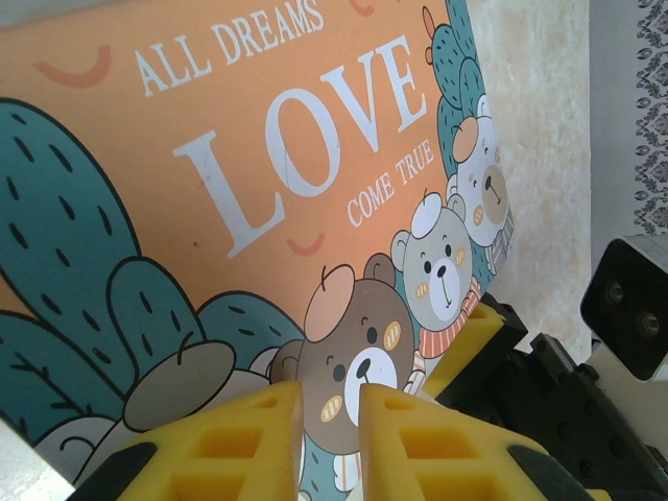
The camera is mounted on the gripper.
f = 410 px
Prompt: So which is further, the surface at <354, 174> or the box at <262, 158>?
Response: the surface at <354, 174>

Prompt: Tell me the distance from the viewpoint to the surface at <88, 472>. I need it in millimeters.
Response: approx. 69 mm

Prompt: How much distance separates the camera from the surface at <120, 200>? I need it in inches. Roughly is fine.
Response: approx. 3 in

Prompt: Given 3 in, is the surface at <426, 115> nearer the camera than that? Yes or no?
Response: no

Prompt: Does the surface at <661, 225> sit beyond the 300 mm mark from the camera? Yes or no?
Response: yes

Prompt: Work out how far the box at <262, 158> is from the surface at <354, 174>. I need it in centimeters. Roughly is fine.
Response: approx. 3 cm

